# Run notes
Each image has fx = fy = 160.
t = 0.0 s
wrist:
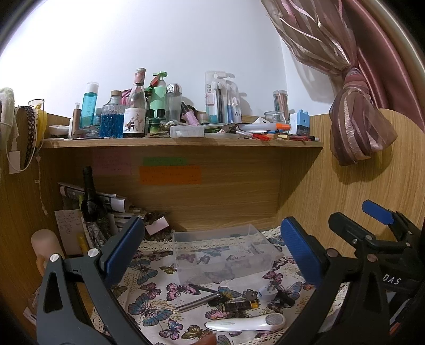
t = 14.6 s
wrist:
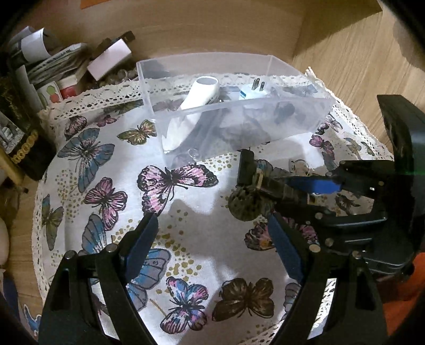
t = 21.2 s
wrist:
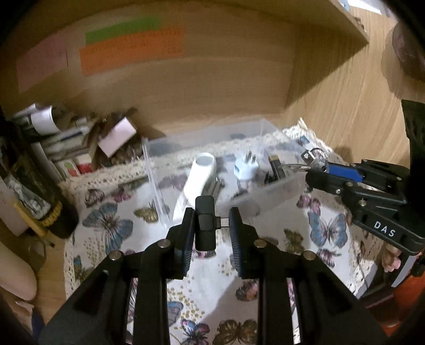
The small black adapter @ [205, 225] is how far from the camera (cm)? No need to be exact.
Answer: 12 centimetres
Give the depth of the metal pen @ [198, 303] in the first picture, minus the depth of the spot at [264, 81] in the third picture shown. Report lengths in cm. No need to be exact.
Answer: -10 centimetres
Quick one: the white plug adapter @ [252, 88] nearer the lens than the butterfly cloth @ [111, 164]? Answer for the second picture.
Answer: Nope
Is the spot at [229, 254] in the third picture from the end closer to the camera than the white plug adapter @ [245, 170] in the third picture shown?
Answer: Nope
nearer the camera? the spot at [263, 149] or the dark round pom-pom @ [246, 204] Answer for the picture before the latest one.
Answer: The dark round pom-pom @ [246, 204]
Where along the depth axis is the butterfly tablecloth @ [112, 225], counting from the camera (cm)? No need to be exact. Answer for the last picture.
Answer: 21 centimetres
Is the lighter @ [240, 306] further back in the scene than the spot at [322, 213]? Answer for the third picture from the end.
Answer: Nope
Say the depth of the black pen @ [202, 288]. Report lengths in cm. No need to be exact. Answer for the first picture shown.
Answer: 32 centimetres
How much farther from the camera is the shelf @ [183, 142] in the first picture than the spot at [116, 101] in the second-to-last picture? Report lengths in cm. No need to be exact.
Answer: 11 centimetres
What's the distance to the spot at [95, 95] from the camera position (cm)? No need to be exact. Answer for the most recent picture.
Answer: 23 centimetres
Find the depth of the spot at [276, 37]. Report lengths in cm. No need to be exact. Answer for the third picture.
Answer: 28 centimetres
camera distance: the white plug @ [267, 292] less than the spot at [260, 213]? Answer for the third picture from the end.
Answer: Yep
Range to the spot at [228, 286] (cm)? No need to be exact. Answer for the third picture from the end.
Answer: 32 centimetres
